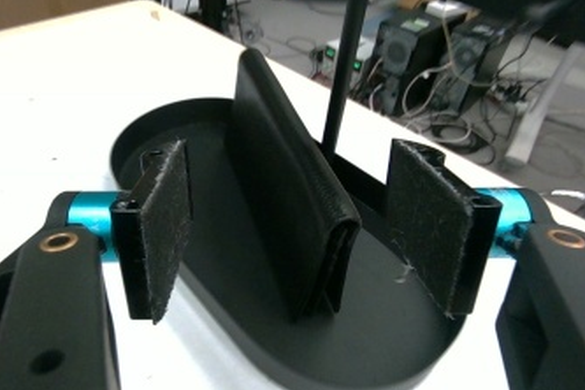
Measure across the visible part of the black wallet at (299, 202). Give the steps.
Actual span ≈ 19.6 cm
Endpoints: (243, 53), (339, 306)
Apparent span = sqrt((339 - 243)^2 + (306 - 53)^2) = 271 px
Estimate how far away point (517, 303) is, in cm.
7.3
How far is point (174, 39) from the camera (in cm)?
54.9
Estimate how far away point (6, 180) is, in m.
0.32
